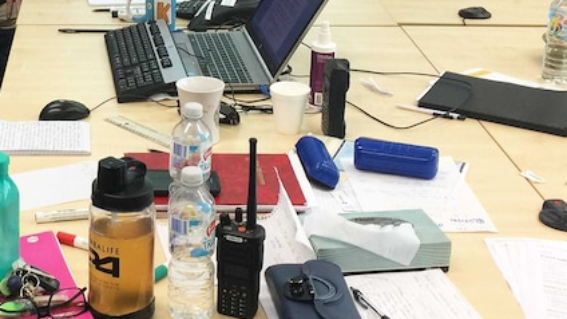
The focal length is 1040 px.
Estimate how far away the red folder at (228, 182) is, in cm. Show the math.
Endpoints: (126, 155), (306, 204)
Physical size ≈ 29.7 cm
Apparent size = sqrt((306 - 126)^2 + (204 - 155)^2) = 187 px
Distance from the camera = focal length * physical size / apparent size = 1040 * 29.7 / 187 = 165.2 cm
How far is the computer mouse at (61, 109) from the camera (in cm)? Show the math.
Endpoints: (40, 110), (91, 110)
Physical size ≈ 9.3 cm
Apparent size = 91 - 40 = 51 px
Distance from the camera = focal length * physical size / apparent size = 1040 * 9.3 / 51 = 189.6 cm
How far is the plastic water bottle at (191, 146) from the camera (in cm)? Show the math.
Endpoints: (196, 102), (173, 180)
Physical size ≈ 11.2 cm
Apparent size = sqrt((196 - 173)^2 + (180 - 102)^2) = 81 px
Distance from the camera = focal length * physical size / apparent size = 1040 * 11.2 / 81 = 143.8 cm
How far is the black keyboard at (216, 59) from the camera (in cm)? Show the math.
Endpoints: (188, 35), (243, 35)
Physical size ≈ 11.6 cm
Apparent size = 243 - 188 = 55 px
Distance from the camera = focal length * physical size / apparent size = 1040 * 11.6 / 55 = 219.3 cm
